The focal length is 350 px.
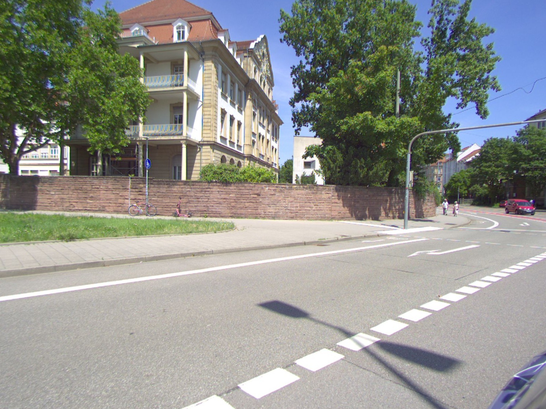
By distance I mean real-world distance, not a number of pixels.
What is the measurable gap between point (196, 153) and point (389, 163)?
18.0m

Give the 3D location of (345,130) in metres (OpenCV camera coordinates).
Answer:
(4.88, -4.86, 24.29)

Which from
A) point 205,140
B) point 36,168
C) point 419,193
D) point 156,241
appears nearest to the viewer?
point 156,241

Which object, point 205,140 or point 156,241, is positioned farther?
point 205,140

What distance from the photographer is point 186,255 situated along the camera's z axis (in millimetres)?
9130

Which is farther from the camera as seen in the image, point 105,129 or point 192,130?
point 192,130

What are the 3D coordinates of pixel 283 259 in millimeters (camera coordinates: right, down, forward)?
(260, 1351, 8930)

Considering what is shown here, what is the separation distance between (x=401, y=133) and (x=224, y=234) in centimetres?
1803

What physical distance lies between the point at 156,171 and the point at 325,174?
18.3 m

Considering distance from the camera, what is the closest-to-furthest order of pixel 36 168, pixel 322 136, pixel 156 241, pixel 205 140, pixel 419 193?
pixel 156 241
pixel 322 136
pixel 419 193
pixel 205 140
pixel 36 168

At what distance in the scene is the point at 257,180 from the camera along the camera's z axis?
22.8 meters

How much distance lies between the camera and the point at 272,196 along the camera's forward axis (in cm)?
2216

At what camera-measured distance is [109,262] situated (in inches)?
304

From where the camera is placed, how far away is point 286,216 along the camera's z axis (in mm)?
22537

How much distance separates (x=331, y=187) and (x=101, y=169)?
22.6 metres

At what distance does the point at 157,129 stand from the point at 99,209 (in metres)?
12.5

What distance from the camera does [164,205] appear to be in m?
21.1

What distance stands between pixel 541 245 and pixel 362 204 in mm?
12357

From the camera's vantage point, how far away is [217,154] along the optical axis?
1356 inches

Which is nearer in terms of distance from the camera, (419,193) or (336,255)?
(336,255)

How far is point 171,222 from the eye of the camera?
48.2ft

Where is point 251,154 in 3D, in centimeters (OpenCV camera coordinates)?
(-280, -611, 4428)

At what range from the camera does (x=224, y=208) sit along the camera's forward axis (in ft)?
70.6
